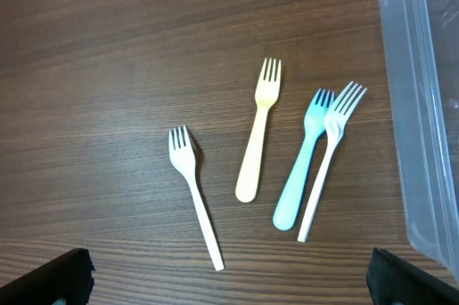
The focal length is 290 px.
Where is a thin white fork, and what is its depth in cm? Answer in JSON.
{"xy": [340, 110], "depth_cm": 30.2}
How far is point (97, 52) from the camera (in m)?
0.38
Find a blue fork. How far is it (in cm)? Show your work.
Location: (290, 196)
Opposite edges: (281, 229), (325, 90)
Size in the image = √((325 - 281)² + (229 - 90)²) = 146 px
Physical size ≈ 15.9 cm
Distance from the camera = focal length × physical size / size in the image = 290 × 15.9 / 146 = 31.6 cm
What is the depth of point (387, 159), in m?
0.30
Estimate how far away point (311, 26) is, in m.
0.33
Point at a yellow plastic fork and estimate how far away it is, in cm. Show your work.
Location: (269, 79)
Opposite edges: (242, 201), (274, 58)
Size in the image = √((274 - 242)² + (201 - 58)²) = 147 px
Physical size ≈ 16.5 cm
Distance from the camera = focal length × physical size / size in the image = 290 × 16.5 / 147 = 32.6 cm
